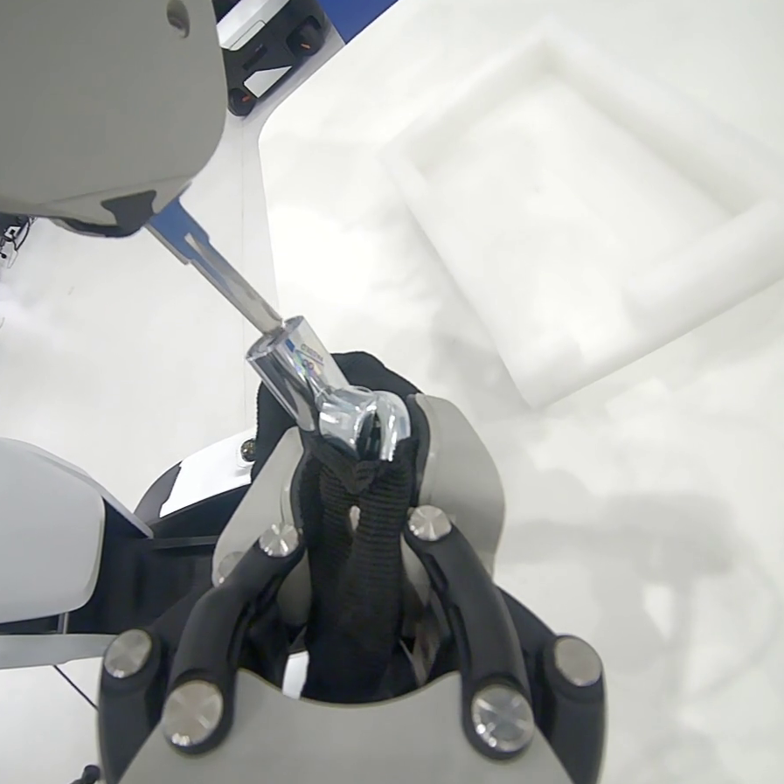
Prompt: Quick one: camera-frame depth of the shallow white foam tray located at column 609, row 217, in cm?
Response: About 25.6 centimetres from the camera.

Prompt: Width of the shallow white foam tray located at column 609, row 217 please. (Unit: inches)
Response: I'd estimate 6.6 inches.

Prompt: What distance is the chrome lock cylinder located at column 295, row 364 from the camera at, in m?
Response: I'd estimate 0.099 metres.

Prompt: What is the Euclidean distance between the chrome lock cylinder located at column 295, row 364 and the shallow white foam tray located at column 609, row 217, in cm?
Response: Straight line: 26.7 centimetres.

